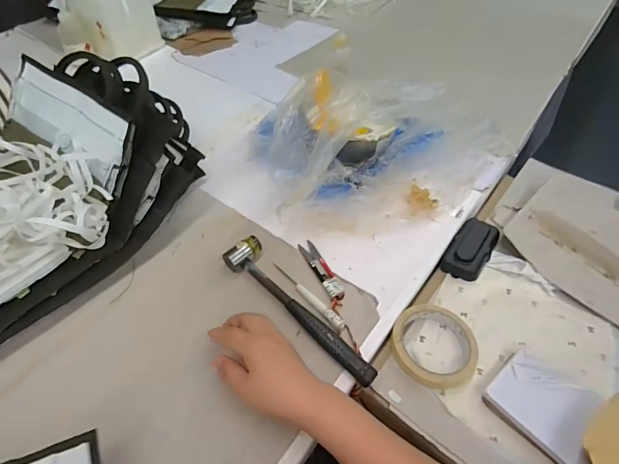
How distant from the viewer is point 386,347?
48.8 centimetres

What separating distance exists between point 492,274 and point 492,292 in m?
0.029

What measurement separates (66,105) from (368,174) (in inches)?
17.57

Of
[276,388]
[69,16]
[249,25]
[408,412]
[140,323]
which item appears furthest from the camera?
[249,25]

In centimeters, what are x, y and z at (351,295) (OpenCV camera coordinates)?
(5.2, 8.1, 50.6)

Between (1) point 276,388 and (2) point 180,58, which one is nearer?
(1) point 276,388

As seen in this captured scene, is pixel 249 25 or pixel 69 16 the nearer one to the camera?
pixel 69 16

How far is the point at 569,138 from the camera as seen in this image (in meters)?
2.038

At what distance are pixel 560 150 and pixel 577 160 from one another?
15.2 centimetres

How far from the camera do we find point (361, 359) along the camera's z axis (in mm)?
445

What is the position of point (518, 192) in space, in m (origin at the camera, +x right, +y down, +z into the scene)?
(0.343, -0.067, 0.663)

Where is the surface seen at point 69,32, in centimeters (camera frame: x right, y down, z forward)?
(-55.5, -46.2, 84.5)

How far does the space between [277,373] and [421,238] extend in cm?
29.4

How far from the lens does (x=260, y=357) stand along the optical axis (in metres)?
0.390

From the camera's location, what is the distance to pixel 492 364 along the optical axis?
1.577 ft

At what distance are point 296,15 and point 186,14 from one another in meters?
0.320

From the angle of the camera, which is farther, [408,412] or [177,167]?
[177,167]

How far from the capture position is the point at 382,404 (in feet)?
1.465

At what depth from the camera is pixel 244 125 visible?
0.741 m

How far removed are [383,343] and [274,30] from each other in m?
0.897

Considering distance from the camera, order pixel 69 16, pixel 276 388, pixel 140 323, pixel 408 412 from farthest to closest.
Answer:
1. pixel 69 16
2. pixel 140 323
3. pixel 408 412
4. pixel 276 388

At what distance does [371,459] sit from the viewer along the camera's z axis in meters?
0.341

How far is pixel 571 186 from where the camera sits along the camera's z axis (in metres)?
0.645
